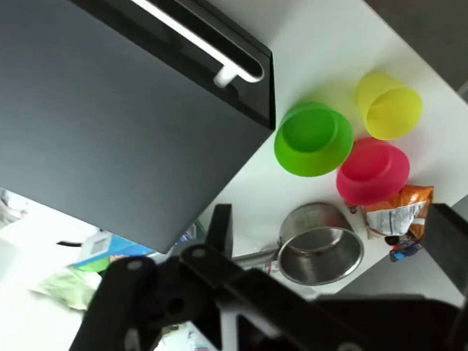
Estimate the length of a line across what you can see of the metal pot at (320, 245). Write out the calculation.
Actual size ≈ 13.7 cm
Opposite edges: (280, 228), (324, 284)
Size in the image = √((324 − 280)² + (284 − 228)²) = 71 px
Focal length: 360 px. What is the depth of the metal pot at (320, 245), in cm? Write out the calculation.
Depth = focal length × actual size ÷ size in the image = 360 × 13.7 ÷ 71 = 69.5 cm
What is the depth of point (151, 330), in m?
0.110
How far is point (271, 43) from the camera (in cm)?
48.6
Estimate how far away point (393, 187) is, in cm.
58.4
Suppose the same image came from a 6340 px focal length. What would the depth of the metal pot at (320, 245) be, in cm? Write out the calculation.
Depth = focal length × actual size ÷ size in the image = 6340 × 13.7 ÷ 71 = 1223.4 cm
